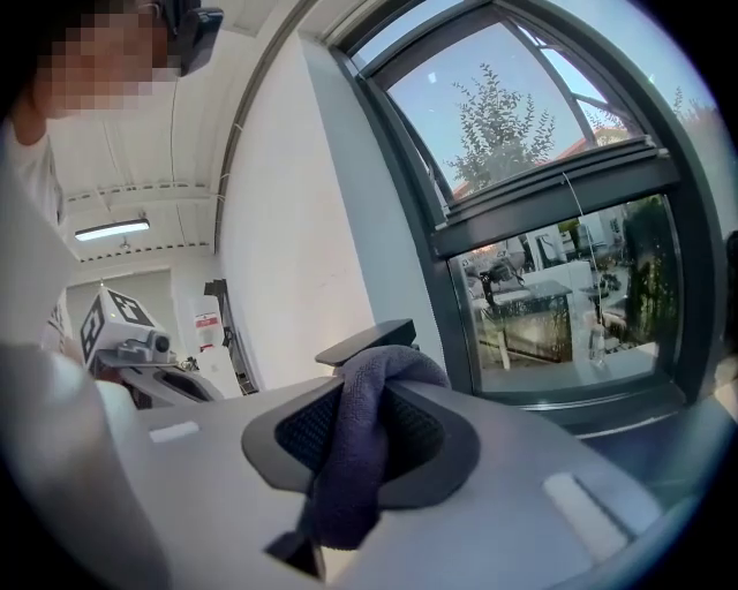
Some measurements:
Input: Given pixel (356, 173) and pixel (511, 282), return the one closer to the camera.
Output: pixel (356, 173)
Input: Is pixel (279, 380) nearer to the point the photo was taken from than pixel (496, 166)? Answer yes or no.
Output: no
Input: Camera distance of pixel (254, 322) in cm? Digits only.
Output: 100.2
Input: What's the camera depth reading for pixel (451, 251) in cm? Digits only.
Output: 45.4
